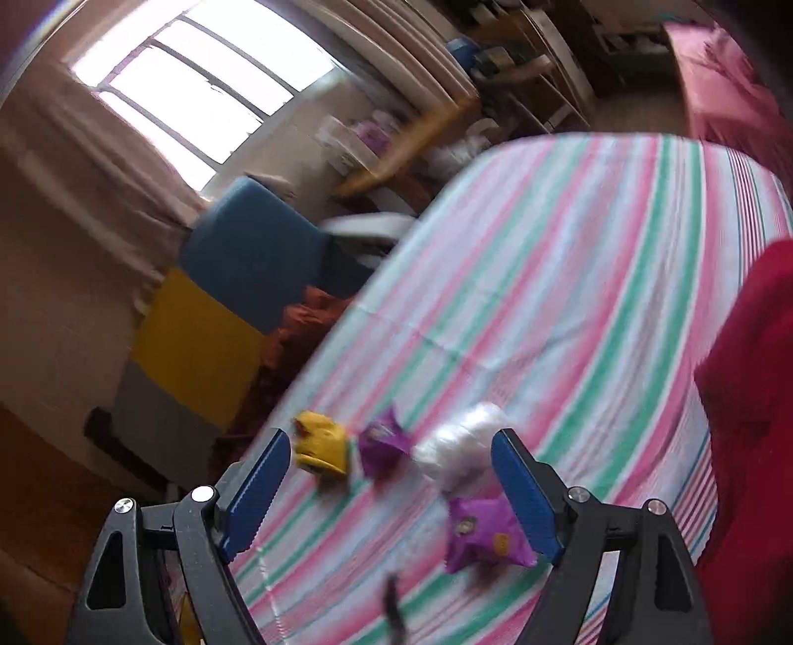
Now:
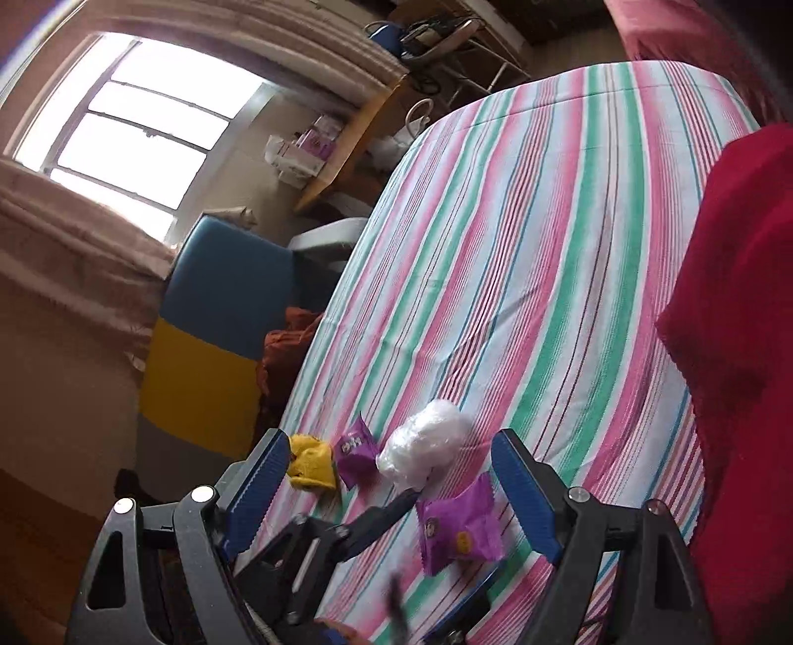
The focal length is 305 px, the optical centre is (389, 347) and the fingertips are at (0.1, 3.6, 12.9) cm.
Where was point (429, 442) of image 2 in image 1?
[478, 441]
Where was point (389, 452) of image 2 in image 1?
[433, 445]
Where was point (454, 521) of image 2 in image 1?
[494, 521]
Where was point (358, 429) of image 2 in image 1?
[390, 419]
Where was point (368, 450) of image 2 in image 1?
[400, 441]
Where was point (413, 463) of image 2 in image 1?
[458, 460]
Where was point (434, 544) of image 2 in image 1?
[468, 541]
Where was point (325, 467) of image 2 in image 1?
[338, 451]
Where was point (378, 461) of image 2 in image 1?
[415, 453]
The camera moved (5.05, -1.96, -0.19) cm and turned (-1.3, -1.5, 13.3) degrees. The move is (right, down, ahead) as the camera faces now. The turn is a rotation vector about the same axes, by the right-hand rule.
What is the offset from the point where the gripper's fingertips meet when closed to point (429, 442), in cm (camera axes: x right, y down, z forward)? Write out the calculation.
In image 1: (478, 441)
Lens distortion: too large to triangulate
Depth: about 19.5 cm
Right of the camera: about 2.6 cm
Down from the camera: about 6.3 cm
Offset = (right, down, depth) - fingertips = (2.6, 6.3, 19.5) - (0.1, 3.6, 12.9) = (2.5, 2.7, 6.6) cm
Between the fingers? no
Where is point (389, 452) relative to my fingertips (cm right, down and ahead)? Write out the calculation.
In image 1: (433, 445)
Lens distortion: small
With the camera's turn undone = (433, 445) rotated by (1.3, 1.5, -13.3) degrees = (461, 424)
Disparity in x = 461 - 389 = 72 px
Pixels from centre = 461 - 389 = 72 px
Depth = (focal length * move right - pixels from centre * move ahead) / disparity = (305 * 5.05 - 72 * (-0.19)) / 72 = (1540.25 - (-13.68)) / 72 = 1553.93 / 72 = 21.6 cm
Right of the camera: about 0.0 cm
Down from the camera: about 7.7 cm
Offset = (right, down, depth) - fingertips = (0.0, 7.7, 21.6) - (0.1, 3.6, 12.9) = (-0.1, 4.1, 8.7) cm
Between the fingers? no
